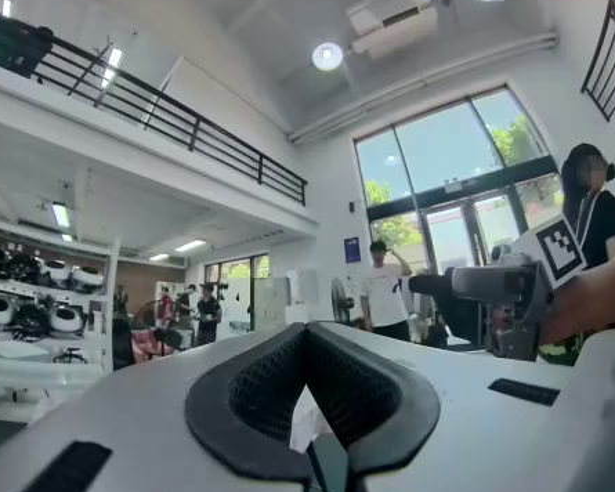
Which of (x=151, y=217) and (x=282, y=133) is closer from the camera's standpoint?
(x=151, y=217)

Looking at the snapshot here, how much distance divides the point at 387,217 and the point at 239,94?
395.9cm

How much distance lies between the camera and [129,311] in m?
5.545

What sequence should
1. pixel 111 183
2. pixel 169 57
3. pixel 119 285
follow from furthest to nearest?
1. pixel 119 285
2. pixel 169 57
3. pixel 111 183

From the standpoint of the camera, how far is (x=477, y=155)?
3.088 m

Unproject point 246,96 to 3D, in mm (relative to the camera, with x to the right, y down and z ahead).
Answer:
(-1265, -3124, 3601)

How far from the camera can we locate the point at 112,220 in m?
3.481

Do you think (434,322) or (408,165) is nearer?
(434,322)

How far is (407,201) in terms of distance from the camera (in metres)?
3.778

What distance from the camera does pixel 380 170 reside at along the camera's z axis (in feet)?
13.671

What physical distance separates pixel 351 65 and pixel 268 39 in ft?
6.251

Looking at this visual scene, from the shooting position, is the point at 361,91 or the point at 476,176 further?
the point at 361,91

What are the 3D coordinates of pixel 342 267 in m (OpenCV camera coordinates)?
(0.682, 0.428, 4.120)

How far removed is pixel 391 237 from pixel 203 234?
13.847 ft

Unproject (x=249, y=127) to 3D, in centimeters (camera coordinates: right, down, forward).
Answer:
(-119.5, -243.0, 379.1)

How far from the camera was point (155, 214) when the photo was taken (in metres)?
3.482

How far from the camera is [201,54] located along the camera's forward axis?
104.88 inches

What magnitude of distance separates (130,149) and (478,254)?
5139 millimetres

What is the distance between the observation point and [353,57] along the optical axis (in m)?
3.415

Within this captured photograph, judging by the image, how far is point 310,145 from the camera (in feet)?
16.501

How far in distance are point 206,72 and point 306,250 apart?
13.794 ft

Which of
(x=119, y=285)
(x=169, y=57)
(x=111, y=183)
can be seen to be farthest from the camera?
(x=119, y=285)

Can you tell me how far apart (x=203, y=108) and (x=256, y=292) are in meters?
3.902
